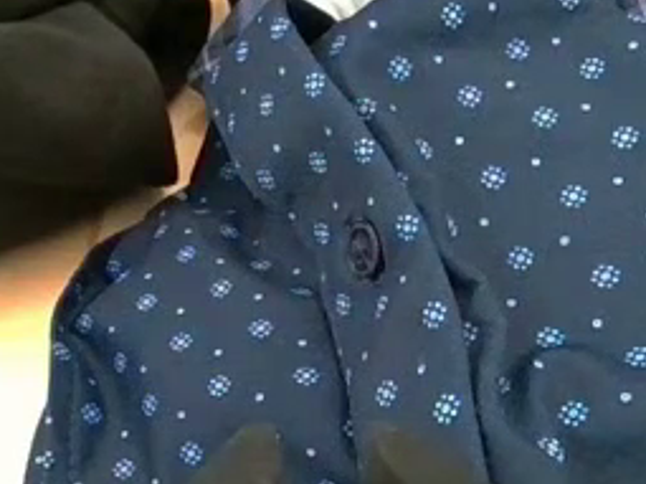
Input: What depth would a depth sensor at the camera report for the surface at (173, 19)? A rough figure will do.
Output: 27 cm.
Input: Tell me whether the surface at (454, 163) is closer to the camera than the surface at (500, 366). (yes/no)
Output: No.
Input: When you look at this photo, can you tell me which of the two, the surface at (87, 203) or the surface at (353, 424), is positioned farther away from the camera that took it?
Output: The surface at (87, 203).
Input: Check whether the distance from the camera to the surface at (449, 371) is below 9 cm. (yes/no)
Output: No.
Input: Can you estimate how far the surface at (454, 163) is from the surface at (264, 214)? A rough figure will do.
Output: 5 cm.
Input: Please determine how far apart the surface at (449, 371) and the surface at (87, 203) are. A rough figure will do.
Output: 13 cm.
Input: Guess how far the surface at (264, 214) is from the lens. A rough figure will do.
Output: 20 cm.
